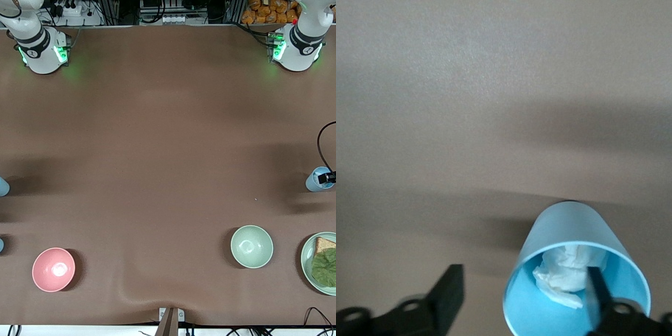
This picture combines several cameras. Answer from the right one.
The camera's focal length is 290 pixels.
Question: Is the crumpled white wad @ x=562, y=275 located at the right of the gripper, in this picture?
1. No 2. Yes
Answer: 2

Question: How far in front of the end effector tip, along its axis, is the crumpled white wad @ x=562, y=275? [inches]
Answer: 0.8 inches.

